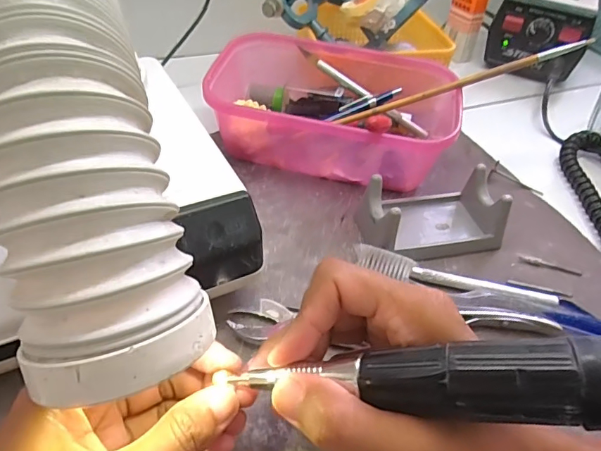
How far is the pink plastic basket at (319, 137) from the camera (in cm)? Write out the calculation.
Opposite edges: (202, 83), (459, 134)
Actual size across the view: about 22.4 cm
Apparent size = sqrt((459 - 202)^2 + (134 - 83)^2) = 262 px
Focal length: about 470 px
Distance = focal length * actual size / apparent size = 470 * 22.4 / 262 = 40.2 cm
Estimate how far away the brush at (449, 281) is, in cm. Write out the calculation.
Opposite edges: (355, 250), (558, 306)
Actual size across the view: about 13.7 cm
Apparent size = sqrt((558 - 355)^2 + (306 - 250)^2) = 211 px
Distance = focal length * actual size / apparent size = 470 * 13.7 / 211 = 30.5 cm
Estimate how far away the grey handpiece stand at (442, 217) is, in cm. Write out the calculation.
Opposite edges: (354, 221), (512, 204)
Actual size across the view: about 11.3 cm
Apparent size = sqrt((512 - 354)^2 + (221 - 204)^2) = 159 px
Distance = focal length * actual size / apparent size = 470 * 11.3 / 159 = 33.4 cm
